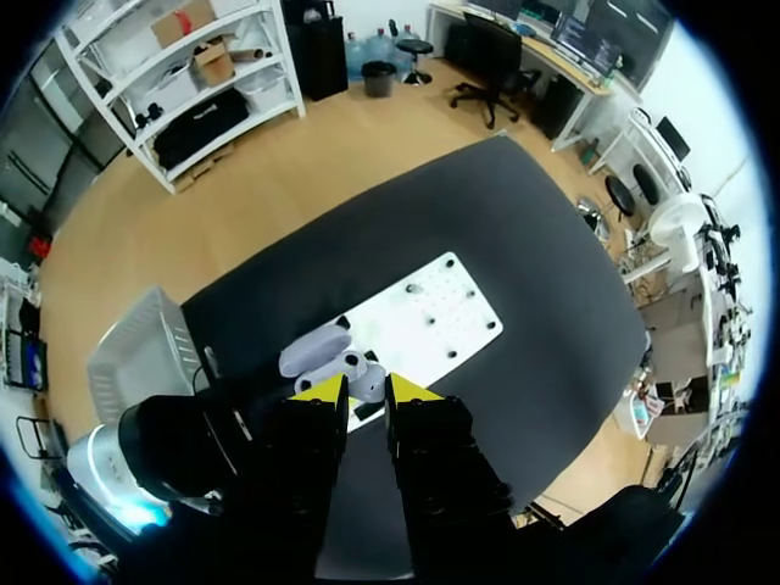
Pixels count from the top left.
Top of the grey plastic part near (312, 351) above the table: 24.2 centimetres
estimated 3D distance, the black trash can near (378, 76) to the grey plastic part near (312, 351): 206.9 centimetres
